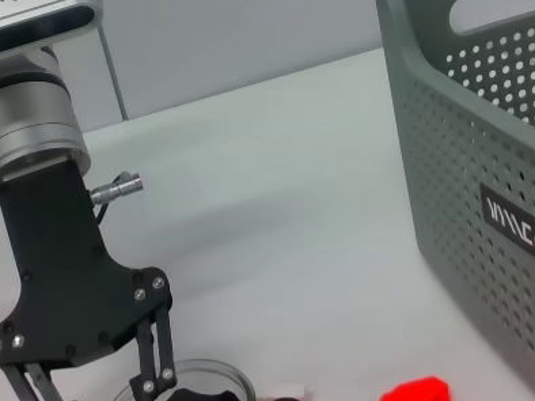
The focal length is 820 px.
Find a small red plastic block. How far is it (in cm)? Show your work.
Location: (421, 396)
Edges: (383, 396), (448, 396)
Span in pixels = 448 − 383 = 65 px
Physical span ≈ 3.3 cm
Distance = focal length × physical span / span in pixels = 820 × 3.3 / 65 = 41.6 cm
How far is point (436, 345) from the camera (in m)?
0.480
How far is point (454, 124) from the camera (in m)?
0.417
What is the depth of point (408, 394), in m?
0.429
